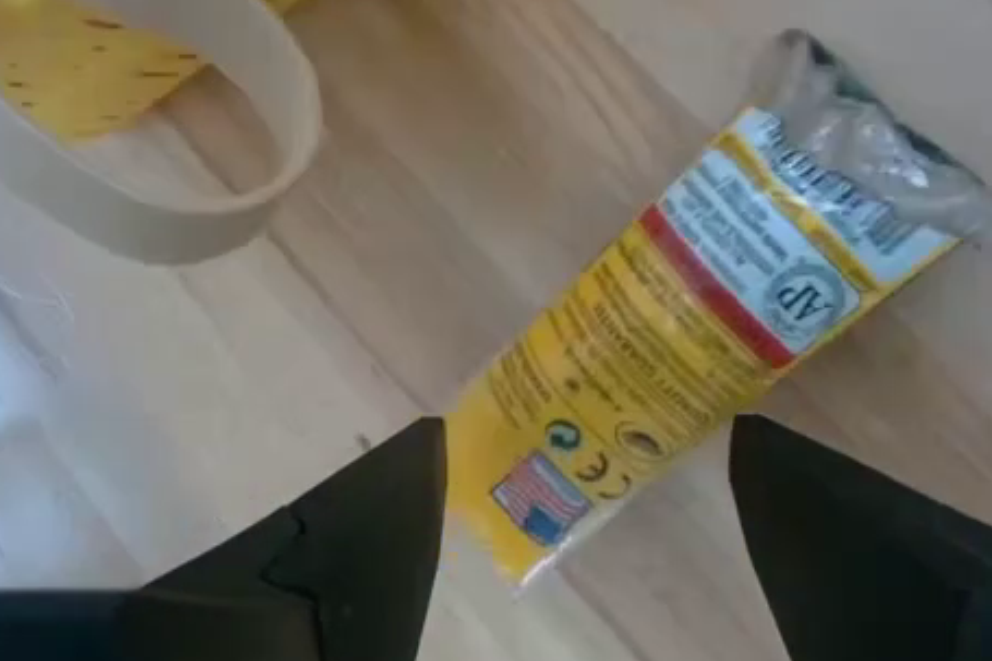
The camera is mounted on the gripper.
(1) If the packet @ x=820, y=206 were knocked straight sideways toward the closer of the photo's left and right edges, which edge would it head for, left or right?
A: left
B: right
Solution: B
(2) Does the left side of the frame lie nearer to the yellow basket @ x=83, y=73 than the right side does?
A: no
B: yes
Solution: B
